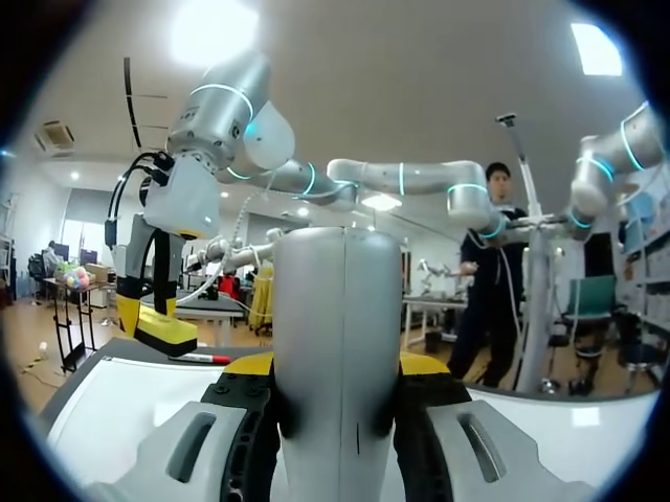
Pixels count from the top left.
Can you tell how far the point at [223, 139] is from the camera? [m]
Around 0.19 metres.
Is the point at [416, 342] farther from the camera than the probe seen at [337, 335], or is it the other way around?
I think the point at [416, 342].
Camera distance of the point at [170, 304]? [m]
0.21 metres, roughly.
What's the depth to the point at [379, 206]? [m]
I'd say 4.58 metres.
